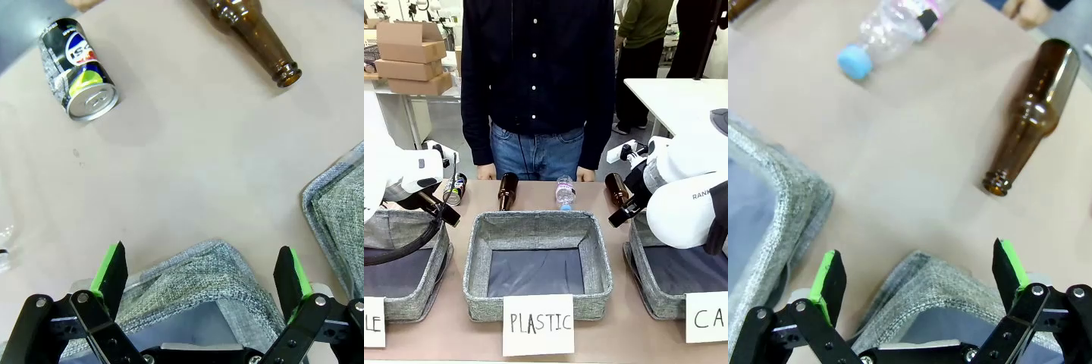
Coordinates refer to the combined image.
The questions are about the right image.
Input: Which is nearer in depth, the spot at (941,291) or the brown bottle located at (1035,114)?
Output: the spot at (941,291)
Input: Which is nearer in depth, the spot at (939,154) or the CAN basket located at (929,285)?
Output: the CAN basket located at (929,285)
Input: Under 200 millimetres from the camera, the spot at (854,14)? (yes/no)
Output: no
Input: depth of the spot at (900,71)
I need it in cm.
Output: 26.7 centimetres
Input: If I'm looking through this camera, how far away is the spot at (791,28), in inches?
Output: 10.1 inches
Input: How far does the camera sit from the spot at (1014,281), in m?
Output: 0.109 metres
